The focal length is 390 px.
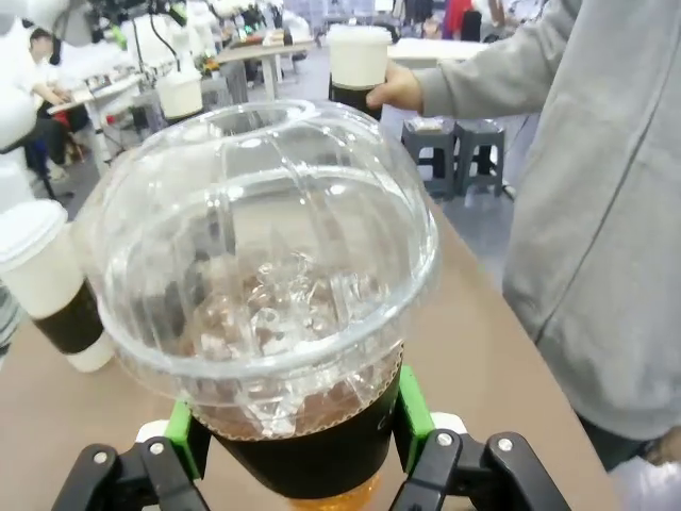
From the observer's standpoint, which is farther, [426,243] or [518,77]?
[518,77]

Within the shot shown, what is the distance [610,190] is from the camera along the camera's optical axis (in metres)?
0.280

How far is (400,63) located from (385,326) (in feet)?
6.108

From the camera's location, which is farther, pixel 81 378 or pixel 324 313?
pixel 81 378

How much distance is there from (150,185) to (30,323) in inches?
18.76

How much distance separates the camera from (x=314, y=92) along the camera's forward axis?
3938 millimetres

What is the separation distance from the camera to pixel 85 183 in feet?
8.597

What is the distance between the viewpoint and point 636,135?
0.790ft

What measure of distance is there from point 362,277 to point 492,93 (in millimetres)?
466

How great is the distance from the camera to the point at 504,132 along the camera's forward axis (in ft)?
6.668

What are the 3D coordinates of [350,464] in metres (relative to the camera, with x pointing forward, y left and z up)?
(0.107, -0.003, -0.061)

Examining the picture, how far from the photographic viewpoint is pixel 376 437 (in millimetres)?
107

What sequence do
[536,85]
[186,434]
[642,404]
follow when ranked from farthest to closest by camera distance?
[536,85], [642,404], [186,434]

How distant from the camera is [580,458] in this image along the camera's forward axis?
23.7cm

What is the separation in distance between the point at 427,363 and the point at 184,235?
288mm

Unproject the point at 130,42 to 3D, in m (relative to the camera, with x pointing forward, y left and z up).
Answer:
(1.884, 1.324, 1.402)

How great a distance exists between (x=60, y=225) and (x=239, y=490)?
0.823ft

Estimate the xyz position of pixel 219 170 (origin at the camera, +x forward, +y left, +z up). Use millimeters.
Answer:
(78, 26, 20)

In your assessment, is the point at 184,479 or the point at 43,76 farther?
the point at 43,76

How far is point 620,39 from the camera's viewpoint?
23.5cm

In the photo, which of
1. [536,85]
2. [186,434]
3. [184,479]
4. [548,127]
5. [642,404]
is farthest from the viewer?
[536,85]

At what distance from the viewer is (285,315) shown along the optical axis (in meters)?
0.076

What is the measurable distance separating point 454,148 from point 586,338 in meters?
1.957
